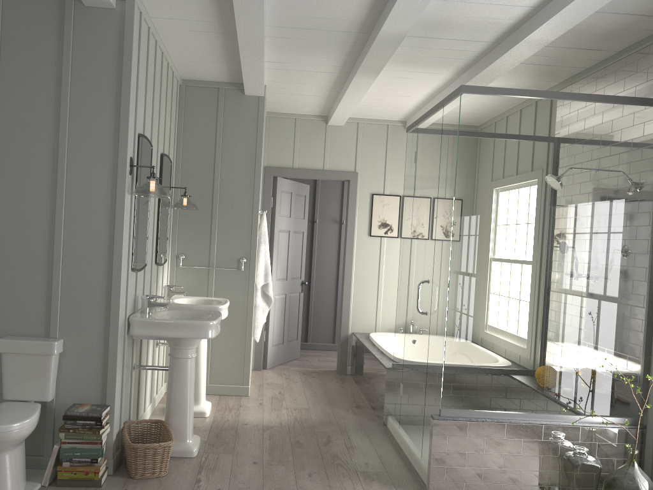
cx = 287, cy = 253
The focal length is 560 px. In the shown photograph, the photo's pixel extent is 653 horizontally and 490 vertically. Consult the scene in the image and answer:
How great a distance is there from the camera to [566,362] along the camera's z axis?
328 centimetres

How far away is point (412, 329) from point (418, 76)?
202 cm

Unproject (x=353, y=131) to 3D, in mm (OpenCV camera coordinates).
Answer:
(720, -1324, 6082)

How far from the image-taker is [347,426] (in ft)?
14.4

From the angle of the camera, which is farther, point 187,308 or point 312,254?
point 312,254

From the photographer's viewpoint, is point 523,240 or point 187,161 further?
point 187,161

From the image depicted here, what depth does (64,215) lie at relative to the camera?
10.6ft

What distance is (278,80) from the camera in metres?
4.81

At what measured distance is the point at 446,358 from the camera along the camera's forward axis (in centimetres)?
326

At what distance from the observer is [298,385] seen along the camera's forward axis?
18.3 feet

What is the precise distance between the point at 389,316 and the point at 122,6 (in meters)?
4.15

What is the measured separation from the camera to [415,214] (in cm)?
405

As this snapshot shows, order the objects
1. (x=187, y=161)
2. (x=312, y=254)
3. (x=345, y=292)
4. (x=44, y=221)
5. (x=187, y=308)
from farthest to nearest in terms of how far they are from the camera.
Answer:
(x=312, y=254), (x=345, y=292), (x=187, y=161), (x=187, y=308), (x=44, y=221)

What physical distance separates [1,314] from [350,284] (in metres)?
3.69

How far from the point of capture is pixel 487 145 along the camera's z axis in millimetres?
3233

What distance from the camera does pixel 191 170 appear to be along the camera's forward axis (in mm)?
5008

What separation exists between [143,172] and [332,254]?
4.11m

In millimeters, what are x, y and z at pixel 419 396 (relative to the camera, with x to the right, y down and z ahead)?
(868, 937, 3702)

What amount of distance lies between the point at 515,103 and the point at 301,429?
2.71 m

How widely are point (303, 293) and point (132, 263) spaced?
13.6 ft

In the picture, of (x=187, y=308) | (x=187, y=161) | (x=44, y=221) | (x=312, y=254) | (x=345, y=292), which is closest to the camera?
(x=44, y=221)

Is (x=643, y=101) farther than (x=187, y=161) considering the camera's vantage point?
No

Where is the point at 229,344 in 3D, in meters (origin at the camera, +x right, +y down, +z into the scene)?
(-0.51, 0.82, 5.06)
